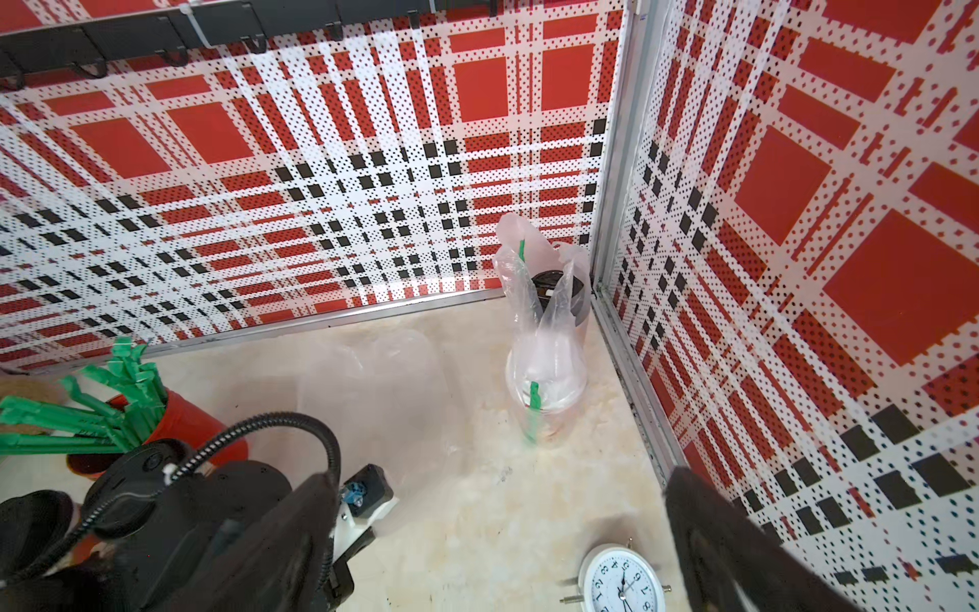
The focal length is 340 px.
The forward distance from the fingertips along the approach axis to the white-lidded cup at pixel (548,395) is 20.2 centimeters.
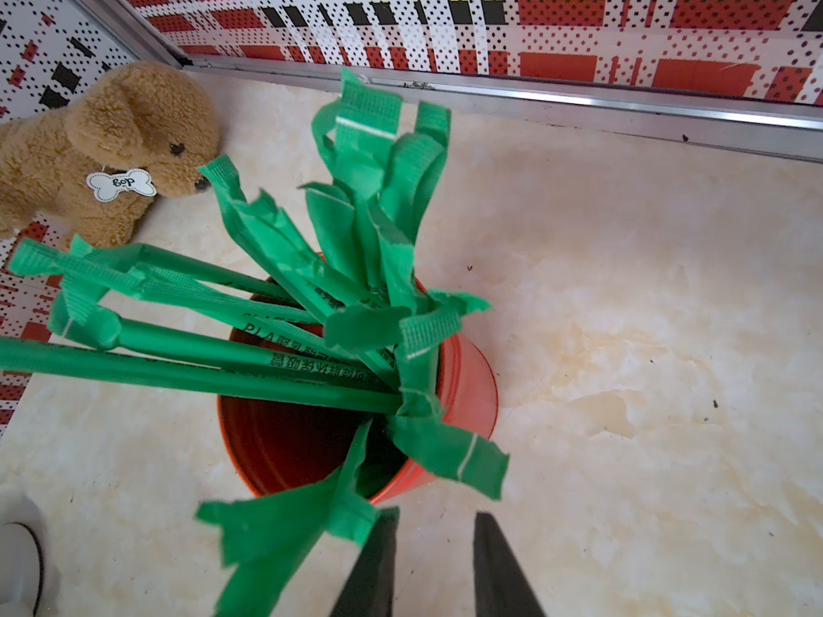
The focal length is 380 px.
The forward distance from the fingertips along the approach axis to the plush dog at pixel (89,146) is 27.9 centimeters.
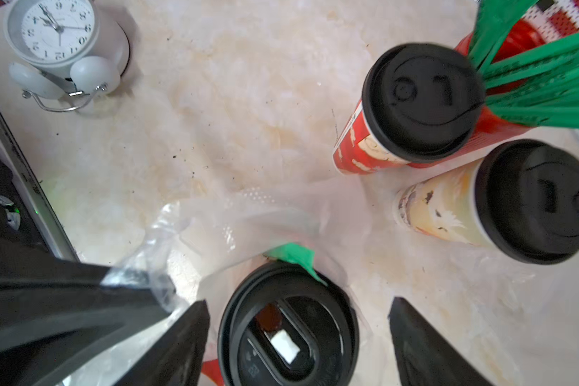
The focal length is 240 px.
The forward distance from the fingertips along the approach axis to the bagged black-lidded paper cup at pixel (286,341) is 2.5 centimeters.
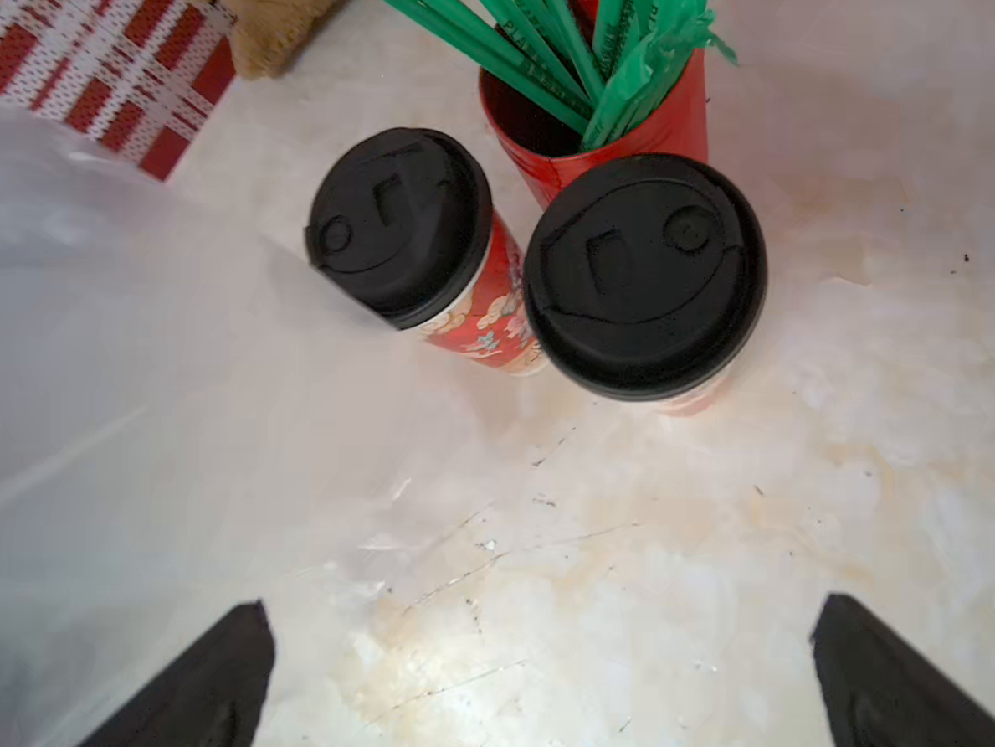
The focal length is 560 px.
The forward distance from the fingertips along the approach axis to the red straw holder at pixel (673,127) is 20.7 centimeters.
